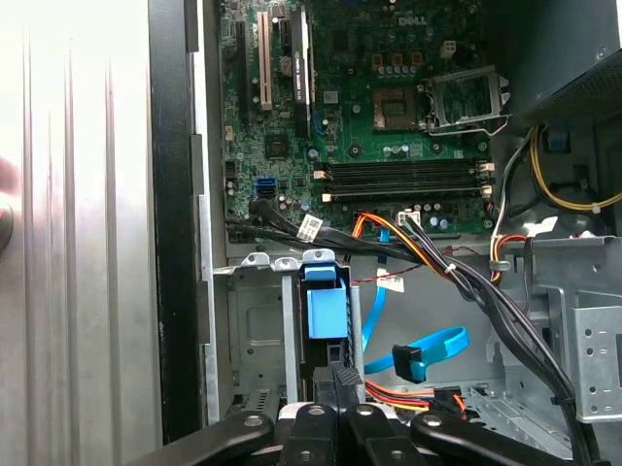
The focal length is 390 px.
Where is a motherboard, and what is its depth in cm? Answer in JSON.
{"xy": [363, 106], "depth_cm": 35.4}
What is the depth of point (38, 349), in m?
0.36
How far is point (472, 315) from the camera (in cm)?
36.4
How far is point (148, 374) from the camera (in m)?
0.36
